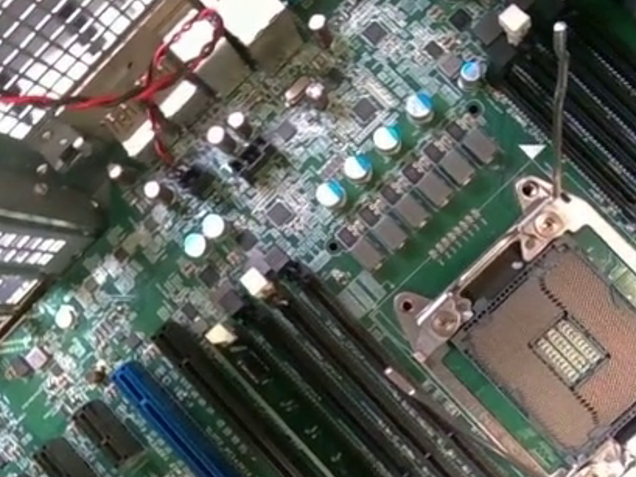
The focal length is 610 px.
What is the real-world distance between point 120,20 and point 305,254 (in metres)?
0.091

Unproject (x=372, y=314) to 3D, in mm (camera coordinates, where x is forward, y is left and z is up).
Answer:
(209, -19, -26)

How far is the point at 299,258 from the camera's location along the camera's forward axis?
21.5cm

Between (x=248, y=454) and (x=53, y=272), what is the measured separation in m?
0.096

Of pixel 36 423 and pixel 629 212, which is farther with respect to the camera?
pixel 36 423

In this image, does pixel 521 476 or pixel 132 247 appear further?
pixel 132 247

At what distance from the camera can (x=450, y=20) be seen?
21.3 cm

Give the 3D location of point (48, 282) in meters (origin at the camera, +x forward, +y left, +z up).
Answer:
(0.230, 0.099, -0.016)

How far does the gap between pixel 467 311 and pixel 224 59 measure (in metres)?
0.114

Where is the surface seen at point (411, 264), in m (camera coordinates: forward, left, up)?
(0.208, -0.032, -0.009)

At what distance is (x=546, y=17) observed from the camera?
192mm

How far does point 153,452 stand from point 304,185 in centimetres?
11.1

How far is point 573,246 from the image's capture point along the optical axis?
7.69 inches

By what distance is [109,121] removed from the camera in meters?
0.215

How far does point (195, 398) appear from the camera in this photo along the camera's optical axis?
0.716ft

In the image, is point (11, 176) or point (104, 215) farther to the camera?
point (104, 215)

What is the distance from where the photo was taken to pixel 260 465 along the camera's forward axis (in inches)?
8.32

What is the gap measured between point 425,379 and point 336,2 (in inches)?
5.32

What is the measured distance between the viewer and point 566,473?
19.2 cm

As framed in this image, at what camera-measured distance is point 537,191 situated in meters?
0.204

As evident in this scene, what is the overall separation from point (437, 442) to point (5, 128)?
166mm
